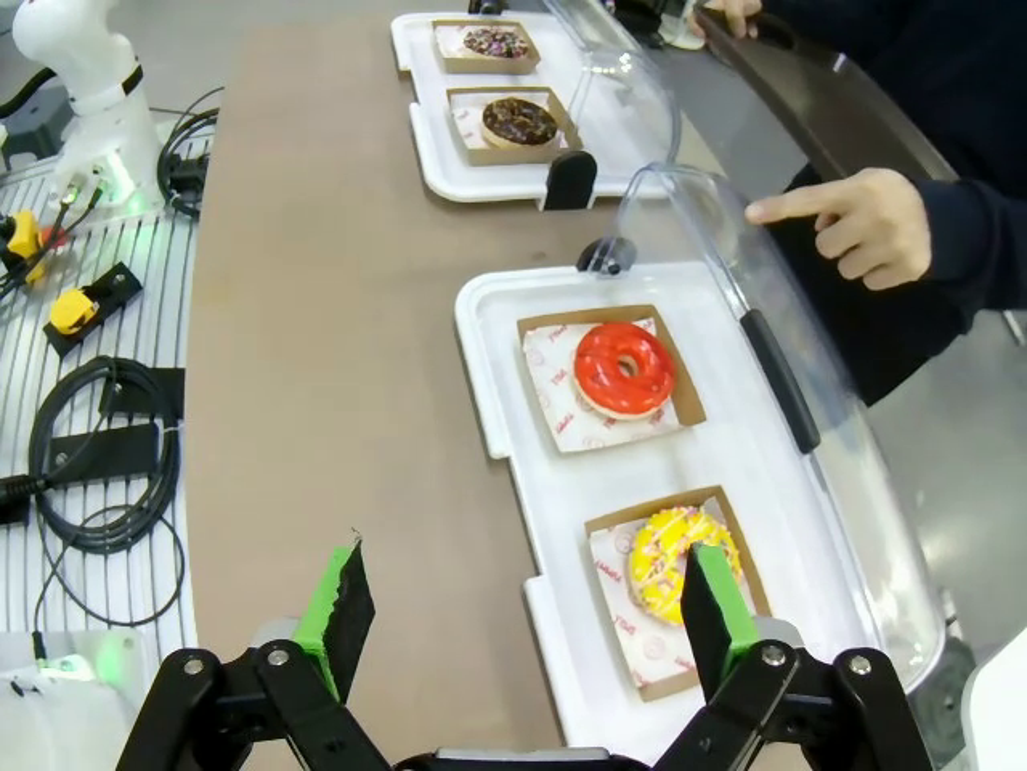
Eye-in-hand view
depth of the chocolate donut at column 515, row 121: 64.7 cm.
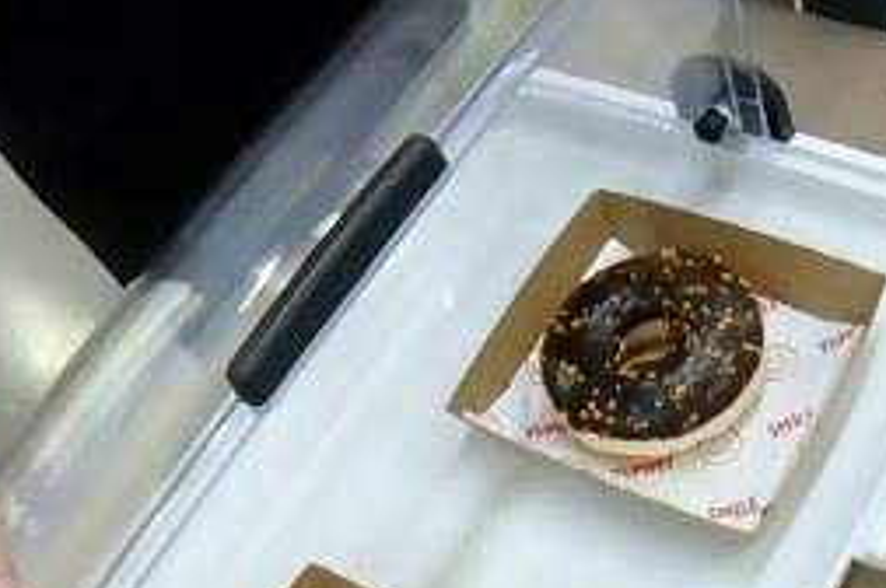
depth of the chocolate donut at column 653, row 351: 51.2 cm.
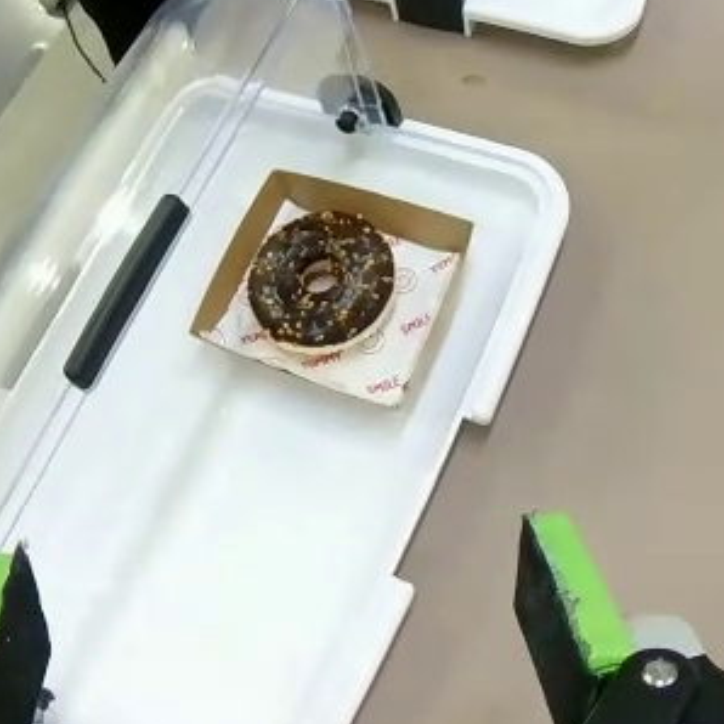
depth of the chocolate donut at column 324, row 273: 54.3 cm.
